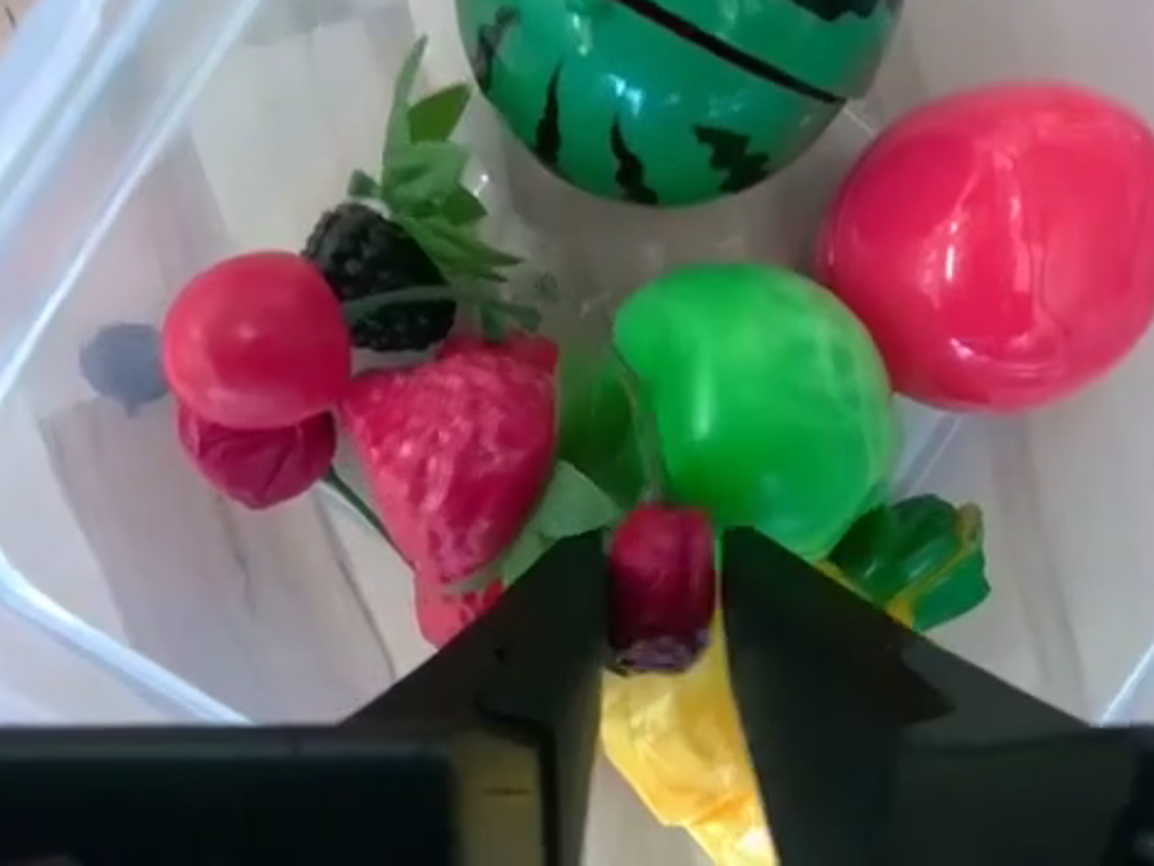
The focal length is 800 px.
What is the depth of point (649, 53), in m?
0.096
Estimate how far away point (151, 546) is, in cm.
14.8
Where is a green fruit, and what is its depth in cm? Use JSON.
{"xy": [664, 80], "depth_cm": 9.7}
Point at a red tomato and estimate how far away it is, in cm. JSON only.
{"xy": [255, 324], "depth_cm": 10.5}
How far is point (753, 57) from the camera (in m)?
0.096
